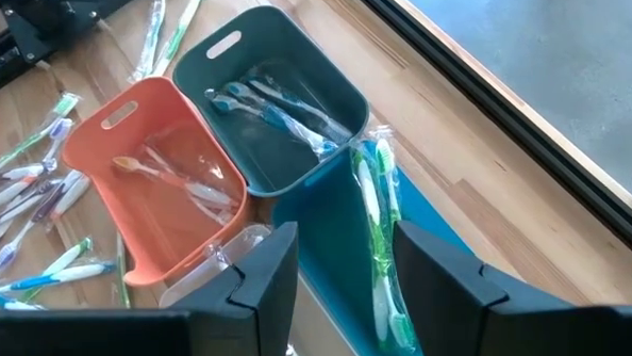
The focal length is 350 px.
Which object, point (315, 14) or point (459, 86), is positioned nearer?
point (459, 86)

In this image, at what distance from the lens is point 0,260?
1.389ft

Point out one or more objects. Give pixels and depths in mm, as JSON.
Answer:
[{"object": "dark grey bin", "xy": [275, 109], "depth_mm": 399}, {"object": "orange bin", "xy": [173, 179], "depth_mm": 397}]

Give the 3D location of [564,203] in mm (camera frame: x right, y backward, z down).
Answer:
(255, -351, 26)

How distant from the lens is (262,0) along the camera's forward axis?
1.611 feet

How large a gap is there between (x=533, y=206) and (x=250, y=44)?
1.202 ft

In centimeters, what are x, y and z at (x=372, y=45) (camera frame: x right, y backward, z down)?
(7.3, -44.1, -17.0)

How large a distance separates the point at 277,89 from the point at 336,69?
108mm

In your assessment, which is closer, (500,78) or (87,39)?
(87,39)

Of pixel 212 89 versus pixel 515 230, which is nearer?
pixel 515 230

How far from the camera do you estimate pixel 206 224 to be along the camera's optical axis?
392 mm

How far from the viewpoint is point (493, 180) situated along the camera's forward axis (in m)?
0.368

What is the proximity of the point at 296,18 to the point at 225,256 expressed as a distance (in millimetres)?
336

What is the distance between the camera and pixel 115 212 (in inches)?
14.82

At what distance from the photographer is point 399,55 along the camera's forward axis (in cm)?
43.0

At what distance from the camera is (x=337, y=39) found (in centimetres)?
45.2

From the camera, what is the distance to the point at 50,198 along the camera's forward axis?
1.426ft

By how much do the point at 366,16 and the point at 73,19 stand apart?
430mm
